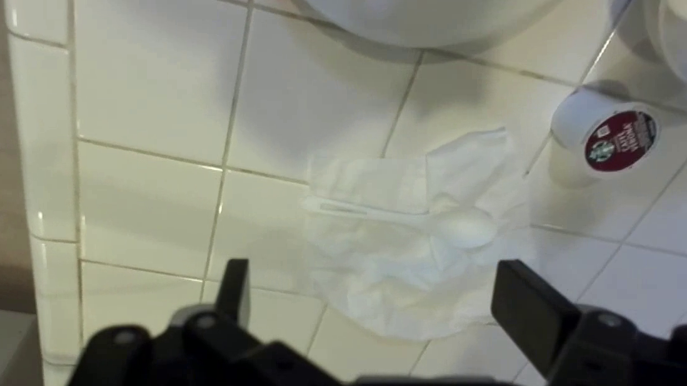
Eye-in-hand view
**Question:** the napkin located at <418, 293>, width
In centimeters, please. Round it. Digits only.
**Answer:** 18

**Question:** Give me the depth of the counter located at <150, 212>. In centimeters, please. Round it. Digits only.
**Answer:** 35

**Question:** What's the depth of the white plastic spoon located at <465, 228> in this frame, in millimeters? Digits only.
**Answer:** 364

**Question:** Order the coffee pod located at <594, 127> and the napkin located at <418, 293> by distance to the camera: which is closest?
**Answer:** coffee pod

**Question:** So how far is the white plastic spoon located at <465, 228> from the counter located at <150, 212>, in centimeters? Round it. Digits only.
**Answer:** 25

